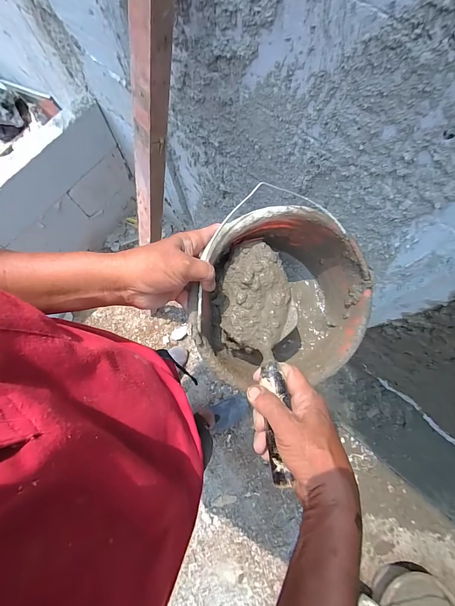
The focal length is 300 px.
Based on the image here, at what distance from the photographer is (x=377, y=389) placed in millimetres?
1347

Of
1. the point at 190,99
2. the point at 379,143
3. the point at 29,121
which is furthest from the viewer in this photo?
the point at 29,121

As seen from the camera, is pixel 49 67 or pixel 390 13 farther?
pixel 49 67

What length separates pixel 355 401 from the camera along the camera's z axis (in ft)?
4.513

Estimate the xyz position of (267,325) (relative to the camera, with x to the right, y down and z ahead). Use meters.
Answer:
(0.051, 0.029, 0.382)

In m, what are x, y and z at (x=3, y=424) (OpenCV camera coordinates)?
(-0.129, 0.070, 0.172)

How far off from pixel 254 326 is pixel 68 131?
3.657 feet

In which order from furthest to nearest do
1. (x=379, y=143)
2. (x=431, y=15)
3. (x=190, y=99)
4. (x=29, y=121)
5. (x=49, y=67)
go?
(x=29, y=121)
(x=49, y=67)
(x=190, y=99)
(x=379, y=143)
(x=431, y=15)

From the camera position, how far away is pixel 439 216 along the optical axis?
485mm

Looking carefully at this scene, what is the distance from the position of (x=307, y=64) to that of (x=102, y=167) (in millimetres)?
1101

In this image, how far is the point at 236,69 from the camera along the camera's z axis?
1.745 ft

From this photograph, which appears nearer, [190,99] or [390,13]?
[390,13]

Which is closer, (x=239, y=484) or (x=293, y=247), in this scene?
(x=293, y=247)

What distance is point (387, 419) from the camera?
1.339m

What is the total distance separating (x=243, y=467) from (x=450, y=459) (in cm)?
93.7

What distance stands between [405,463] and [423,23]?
1.563m

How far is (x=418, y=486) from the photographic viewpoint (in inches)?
52.50

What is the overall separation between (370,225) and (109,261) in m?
0.521

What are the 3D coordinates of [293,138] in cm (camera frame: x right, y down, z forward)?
(12.5, -31.2, 56.7)

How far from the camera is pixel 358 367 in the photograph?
1.368m

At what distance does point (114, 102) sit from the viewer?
3.286 ft

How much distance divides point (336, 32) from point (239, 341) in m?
0.412

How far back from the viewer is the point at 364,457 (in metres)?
1.377
